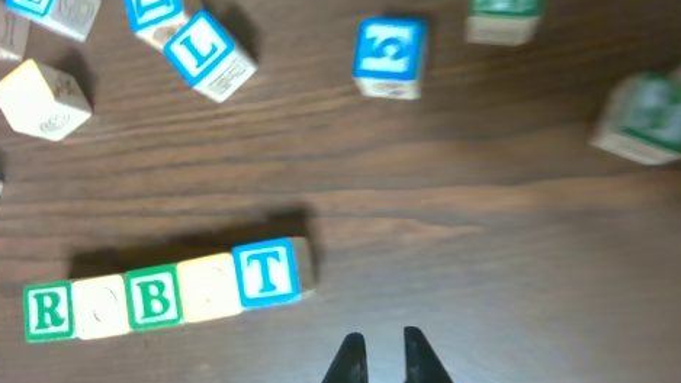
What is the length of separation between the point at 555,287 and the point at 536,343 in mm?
29

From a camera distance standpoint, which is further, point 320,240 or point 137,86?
point 137,86

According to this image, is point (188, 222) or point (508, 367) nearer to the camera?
point (508, 367)

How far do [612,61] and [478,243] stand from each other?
0.376 feet

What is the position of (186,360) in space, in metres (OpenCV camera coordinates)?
(-0.086, 0.095, 0.267)

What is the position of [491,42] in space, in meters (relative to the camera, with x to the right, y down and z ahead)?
(0.080, -0.078, 0.243)

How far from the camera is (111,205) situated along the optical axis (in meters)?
0.286

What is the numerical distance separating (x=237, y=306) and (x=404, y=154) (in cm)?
11.5

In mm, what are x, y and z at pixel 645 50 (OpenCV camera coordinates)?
(154, -72, 228)

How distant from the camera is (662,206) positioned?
0.718 ft

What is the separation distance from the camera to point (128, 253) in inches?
11.05

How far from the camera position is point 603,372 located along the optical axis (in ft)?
0.715

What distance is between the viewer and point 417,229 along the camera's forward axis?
24.5 centimetres

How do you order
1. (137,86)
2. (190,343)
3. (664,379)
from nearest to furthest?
(664,379), (190,343), (137,86)

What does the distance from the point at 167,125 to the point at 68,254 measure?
0.321ft

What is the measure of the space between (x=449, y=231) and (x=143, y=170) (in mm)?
180

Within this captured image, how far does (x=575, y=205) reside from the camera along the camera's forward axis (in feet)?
0.748

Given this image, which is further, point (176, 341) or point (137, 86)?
point (137, 86)

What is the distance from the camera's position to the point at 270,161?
266 millimetres

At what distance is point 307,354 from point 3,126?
0.239 meters

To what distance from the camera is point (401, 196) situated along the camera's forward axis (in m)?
0.248

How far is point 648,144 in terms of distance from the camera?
0.648 ft

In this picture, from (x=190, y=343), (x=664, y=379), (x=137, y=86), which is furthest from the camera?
(x=137, y=86)
